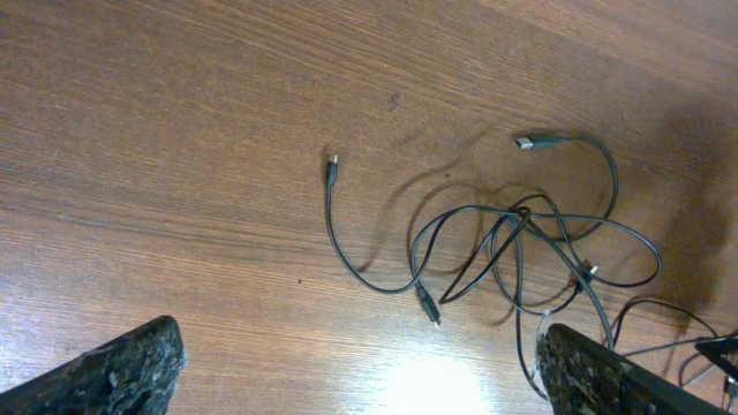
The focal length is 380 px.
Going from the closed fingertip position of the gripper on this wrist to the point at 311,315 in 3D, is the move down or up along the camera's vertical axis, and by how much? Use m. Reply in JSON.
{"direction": "down", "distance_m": 0.062}

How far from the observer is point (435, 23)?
34.0cm

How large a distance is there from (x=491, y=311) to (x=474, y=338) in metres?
0.032

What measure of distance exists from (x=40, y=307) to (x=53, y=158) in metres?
0.112

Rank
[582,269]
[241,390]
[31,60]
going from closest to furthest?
1. [31,60]
2. [241,390]
3. [582,269]

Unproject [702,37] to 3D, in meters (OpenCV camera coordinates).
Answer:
(0.380, -0.195, 0.424)

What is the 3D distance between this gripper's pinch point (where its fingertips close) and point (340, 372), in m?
0.278

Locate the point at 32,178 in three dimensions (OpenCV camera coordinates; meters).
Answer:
(-0.246, -0.022, 0.270)

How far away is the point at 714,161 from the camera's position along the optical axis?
1.463ft

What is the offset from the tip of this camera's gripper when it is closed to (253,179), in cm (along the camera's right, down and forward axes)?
(-9.6, -5.8, 21.5)

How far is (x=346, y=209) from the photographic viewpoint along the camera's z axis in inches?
13.12

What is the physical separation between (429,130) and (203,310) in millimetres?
252

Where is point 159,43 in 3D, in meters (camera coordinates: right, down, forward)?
(-0.161, -0.126, 0.284)

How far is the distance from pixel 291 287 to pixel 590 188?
32.9 cm

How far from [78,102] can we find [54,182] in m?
0.062

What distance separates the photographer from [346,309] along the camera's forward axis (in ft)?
1.120

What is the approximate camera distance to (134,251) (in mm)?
292

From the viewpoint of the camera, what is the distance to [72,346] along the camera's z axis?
286 millimetres

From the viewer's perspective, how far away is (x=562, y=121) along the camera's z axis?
384 mm

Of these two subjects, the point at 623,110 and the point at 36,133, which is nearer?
the point at 36,133

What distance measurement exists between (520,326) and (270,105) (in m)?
0.331

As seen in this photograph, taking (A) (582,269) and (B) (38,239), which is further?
(A) (582,269)

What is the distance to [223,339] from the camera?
0.315 meters

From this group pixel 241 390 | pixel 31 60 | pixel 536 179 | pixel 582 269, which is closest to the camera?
pixel 31 60

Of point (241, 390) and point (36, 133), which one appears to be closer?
point (36, 133)

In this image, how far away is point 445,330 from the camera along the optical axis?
0.370m

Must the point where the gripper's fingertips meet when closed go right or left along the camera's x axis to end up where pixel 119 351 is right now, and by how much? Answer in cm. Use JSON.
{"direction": "left", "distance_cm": 4.8}
